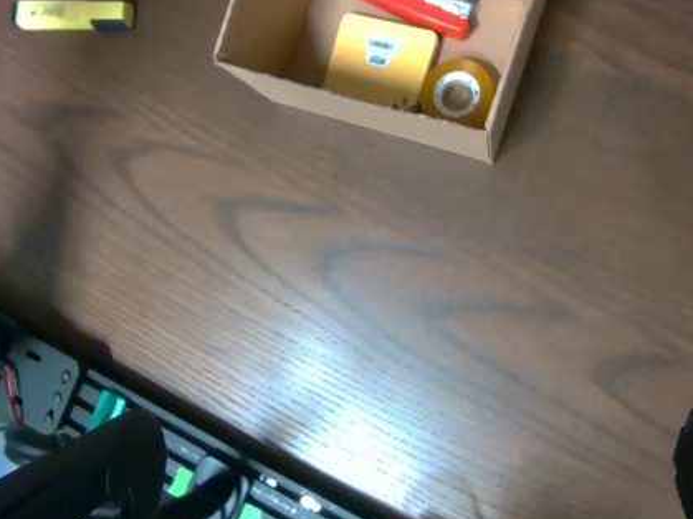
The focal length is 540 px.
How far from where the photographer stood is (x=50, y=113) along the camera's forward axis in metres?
0.519

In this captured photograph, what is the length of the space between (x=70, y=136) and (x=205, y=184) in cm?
14.2

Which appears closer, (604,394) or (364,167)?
(604,394)

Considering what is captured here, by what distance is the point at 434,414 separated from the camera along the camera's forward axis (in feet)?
1.370

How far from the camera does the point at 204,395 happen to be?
47.3cm

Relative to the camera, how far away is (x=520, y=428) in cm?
39.9

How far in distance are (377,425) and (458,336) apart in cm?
9.7

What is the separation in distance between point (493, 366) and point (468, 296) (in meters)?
0.057

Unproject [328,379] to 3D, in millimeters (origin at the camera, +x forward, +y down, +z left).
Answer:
(442, 98, 13)

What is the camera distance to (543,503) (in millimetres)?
393

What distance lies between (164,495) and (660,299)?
422 mm

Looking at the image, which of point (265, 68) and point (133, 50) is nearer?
point (265, 68)

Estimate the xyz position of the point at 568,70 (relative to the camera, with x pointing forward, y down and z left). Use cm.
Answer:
(39.2, -14.6, -17.0)

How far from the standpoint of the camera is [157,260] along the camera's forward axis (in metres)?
0.486

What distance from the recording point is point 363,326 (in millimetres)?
435

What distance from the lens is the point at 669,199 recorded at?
37.1cm

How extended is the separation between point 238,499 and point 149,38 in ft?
1.308

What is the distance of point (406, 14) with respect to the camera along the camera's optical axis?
410 millimetres

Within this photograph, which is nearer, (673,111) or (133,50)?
(673,111)

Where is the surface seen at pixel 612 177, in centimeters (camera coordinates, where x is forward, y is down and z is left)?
(38.2, -6.2, -20.1)

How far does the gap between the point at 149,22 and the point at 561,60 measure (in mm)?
356
